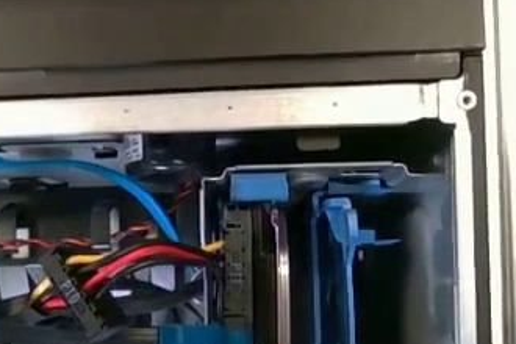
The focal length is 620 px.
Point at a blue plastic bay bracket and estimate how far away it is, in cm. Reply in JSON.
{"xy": [249, 186], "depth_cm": 17.7}
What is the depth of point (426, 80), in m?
0.16
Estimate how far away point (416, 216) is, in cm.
20.8
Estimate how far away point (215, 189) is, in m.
0.19
